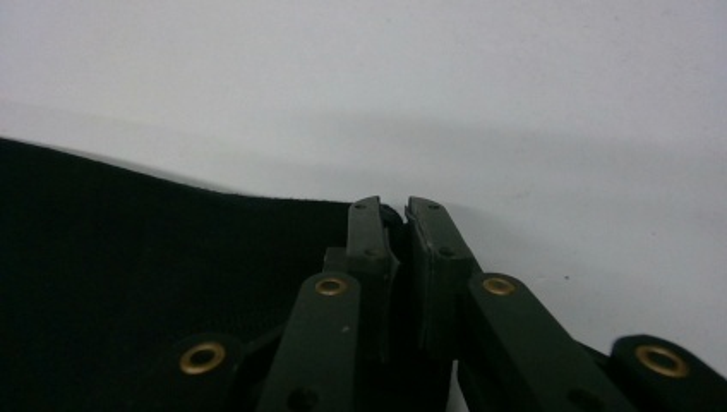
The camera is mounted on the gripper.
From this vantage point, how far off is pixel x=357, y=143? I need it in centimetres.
13.6cm

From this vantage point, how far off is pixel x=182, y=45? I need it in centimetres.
17.5cm

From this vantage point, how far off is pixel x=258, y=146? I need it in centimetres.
14.4cm

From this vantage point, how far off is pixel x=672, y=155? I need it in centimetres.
11.5cm

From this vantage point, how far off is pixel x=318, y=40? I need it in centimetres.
15.9cm

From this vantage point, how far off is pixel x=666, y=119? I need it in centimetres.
12.0cm

